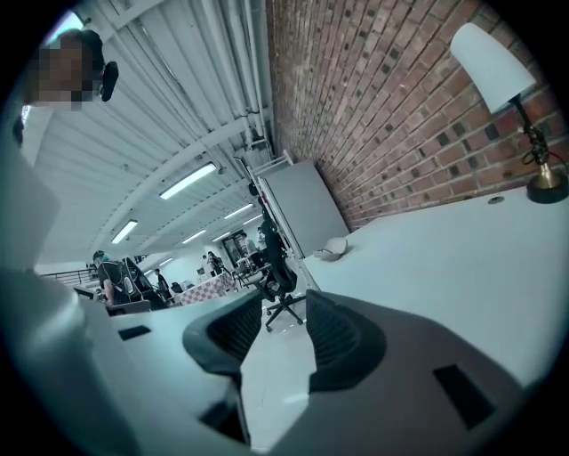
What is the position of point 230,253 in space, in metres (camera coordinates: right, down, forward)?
(-1.654, 0.814, 3.967)

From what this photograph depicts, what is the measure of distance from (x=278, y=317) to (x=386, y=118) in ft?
6.707

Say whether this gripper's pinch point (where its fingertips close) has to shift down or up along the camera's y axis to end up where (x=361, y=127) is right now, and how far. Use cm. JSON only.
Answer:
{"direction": "up", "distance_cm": 59.6}

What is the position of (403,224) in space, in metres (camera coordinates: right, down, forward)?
(0.512, -0.010, 0.464)

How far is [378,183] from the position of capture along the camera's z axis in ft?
2.223

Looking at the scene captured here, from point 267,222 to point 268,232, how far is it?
0.445ft

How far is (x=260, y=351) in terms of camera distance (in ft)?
3.357

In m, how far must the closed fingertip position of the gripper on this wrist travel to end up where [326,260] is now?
0.530

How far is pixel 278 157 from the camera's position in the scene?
2.509 m

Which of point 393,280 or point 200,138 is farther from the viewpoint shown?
point 200,138

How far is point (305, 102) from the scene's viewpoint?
85.6 centimetres

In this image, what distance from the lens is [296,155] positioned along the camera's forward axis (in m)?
1.659

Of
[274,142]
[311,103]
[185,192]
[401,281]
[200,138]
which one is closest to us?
[401,281]

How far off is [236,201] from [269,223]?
9.212 ft

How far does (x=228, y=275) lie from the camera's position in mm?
2385

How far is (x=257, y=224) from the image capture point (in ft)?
13.002

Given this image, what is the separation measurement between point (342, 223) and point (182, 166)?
9.191ft

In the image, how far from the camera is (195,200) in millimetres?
3329

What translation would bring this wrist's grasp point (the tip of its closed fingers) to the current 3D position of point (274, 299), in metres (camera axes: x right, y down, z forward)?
(-0.095, 0.717, 1.215)

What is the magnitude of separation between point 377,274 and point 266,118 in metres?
2.444

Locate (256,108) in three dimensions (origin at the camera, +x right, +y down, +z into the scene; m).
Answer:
(-0.341, -1.482, 1.330)

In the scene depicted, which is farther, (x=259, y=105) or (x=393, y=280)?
(x=259, y=105)

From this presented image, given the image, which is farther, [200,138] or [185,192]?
[185,192]

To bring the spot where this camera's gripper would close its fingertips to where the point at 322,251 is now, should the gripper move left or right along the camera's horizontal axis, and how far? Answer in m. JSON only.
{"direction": "right", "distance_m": 0.171}

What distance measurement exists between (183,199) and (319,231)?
3.491 metres

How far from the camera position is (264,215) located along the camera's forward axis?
5.757 ft

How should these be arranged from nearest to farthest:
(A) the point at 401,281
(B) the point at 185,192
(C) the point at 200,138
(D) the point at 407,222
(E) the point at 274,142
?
(A) the point at 401,281, (D) the point at 407,222, (C) the point at 200,138, (E) the point at 274,142, (B) the point at 185,192
